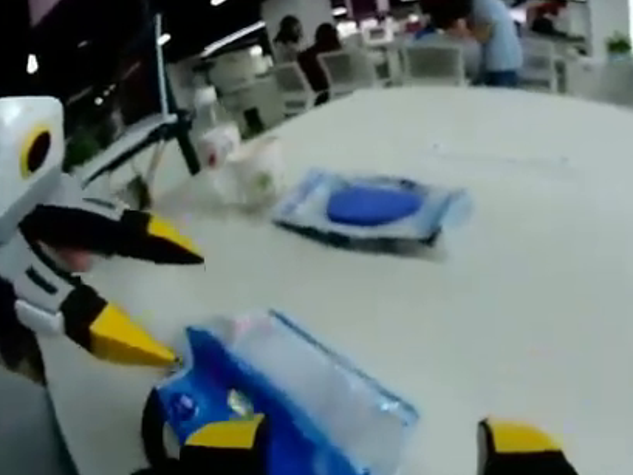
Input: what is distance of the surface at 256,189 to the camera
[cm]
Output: approx. 41.3 cm
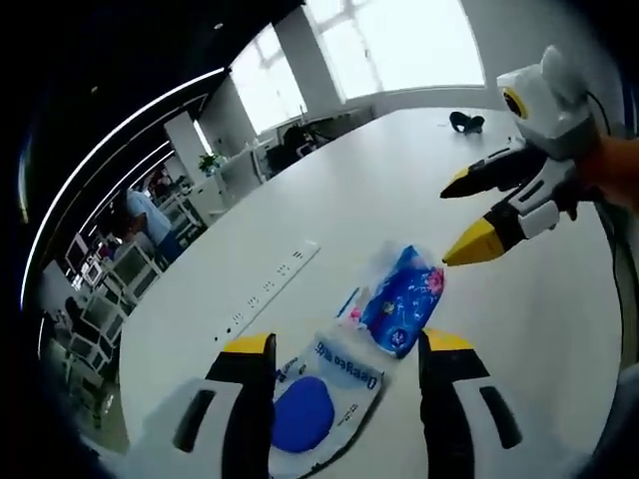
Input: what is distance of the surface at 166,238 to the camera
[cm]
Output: approx. 172.1 cm
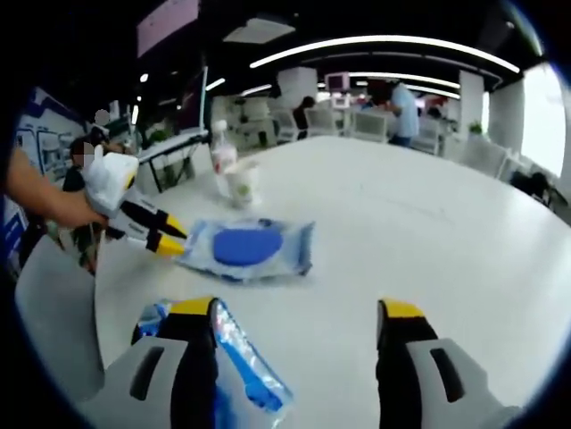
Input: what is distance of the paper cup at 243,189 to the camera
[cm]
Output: approx. 34.5 cm
